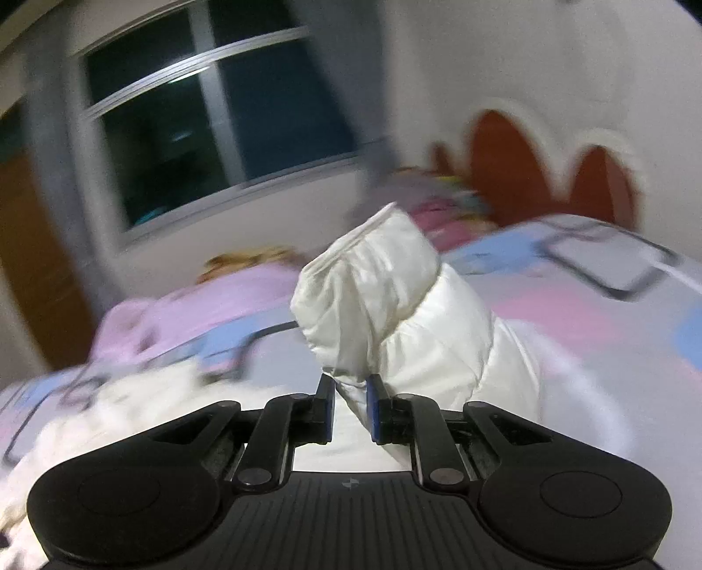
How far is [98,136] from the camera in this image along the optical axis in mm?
1413

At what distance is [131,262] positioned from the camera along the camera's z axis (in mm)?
1751

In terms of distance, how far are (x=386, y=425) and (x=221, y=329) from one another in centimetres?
58.5

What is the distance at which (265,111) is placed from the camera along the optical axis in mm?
1663

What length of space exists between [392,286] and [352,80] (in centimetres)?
190.4

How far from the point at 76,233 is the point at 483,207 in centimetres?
227.3

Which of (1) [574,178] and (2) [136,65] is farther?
(2) [136,65]

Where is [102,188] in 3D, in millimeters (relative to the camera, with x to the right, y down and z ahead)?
(-1598, -744, 1550)

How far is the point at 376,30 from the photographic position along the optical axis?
145.7cm

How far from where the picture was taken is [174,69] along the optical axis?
1399 mm

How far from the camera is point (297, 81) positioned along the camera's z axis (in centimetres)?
161.8

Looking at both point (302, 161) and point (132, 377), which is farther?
point (302, 161)

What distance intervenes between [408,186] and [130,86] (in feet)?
6.08

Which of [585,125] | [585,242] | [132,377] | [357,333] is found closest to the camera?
[357,333]

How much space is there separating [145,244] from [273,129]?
106.4 centimetres

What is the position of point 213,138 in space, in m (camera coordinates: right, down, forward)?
(-0.831, -1.000, 1.661)

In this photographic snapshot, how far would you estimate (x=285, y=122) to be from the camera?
171.6cm

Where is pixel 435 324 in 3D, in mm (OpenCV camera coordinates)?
(40, 10, 157)

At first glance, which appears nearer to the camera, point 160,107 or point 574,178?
point 574,178

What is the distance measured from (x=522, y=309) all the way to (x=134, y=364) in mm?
717

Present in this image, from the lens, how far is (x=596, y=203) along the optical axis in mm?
791

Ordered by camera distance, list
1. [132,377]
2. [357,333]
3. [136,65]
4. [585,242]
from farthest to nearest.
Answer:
[136,65] > [585,242] > [132,377] > [357,333]

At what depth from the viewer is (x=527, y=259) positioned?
0.56m
